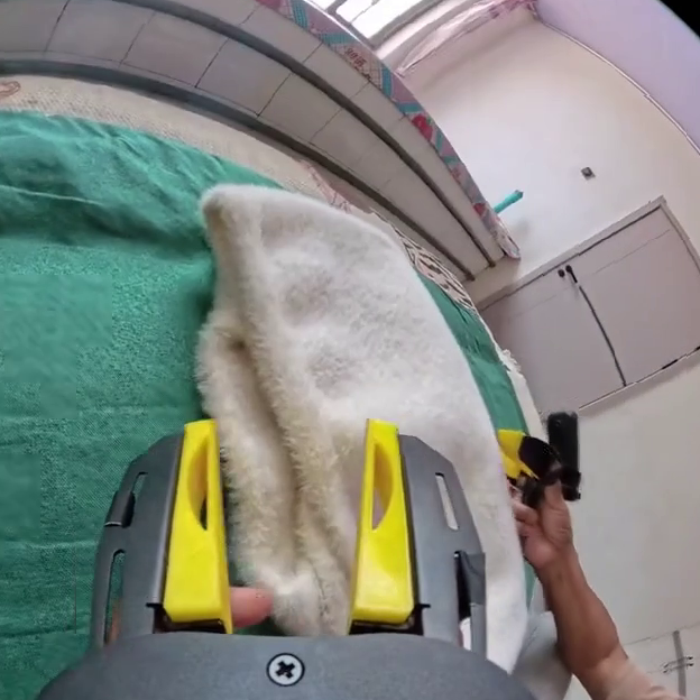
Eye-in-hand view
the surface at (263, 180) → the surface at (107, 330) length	356mm
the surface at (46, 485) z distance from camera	98mm
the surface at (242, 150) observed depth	504mm
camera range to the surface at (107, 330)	171mm
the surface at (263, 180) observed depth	435mm
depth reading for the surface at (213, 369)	198mm
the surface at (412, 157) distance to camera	1359mm
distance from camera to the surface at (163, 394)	176mm
